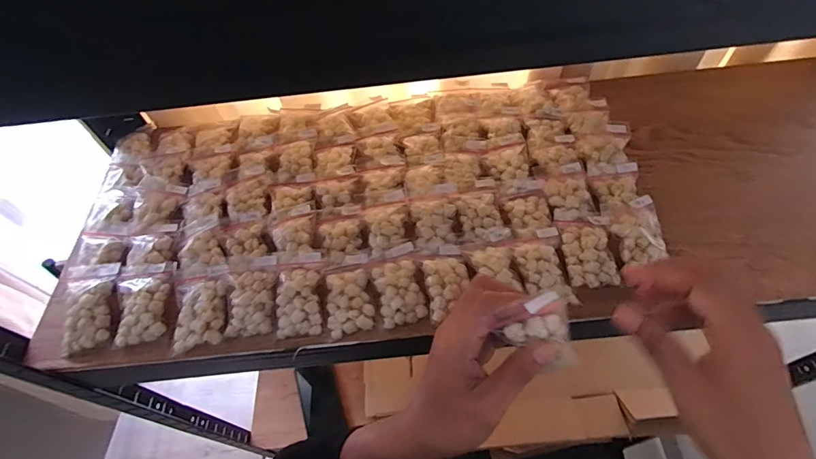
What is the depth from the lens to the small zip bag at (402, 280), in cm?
35.6
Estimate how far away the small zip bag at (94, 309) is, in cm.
36.6
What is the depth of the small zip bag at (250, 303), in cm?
35.6
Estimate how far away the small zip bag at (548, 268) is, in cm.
35.4
